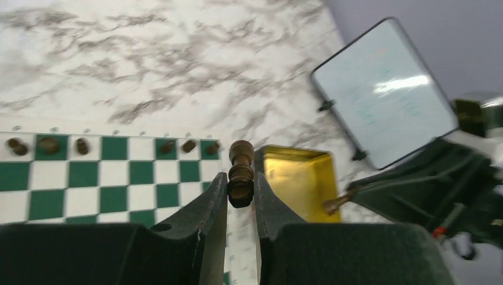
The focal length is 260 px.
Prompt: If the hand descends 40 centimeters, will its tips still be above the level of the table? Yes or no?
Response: no

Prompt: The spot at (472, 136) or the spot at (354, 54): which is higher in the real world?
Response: spot at (472, 136)

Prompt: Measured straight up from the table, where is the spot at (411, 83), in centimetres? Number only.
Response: 16.0

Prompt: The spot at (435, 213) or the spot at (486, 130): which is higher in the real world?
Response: spot at (486, 130)

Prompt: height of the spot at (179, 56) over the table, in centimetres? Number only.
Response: 0.0

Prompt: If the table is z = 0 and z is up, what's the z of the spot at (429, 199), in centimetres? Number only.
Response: 27.6

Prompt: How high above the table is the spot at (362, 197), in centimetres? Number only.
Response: 24.2

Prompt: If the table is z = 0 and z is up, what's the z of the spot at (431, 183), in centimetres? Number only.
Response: 28.3

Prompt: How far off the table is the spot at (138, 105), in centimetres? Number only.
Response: 0.0

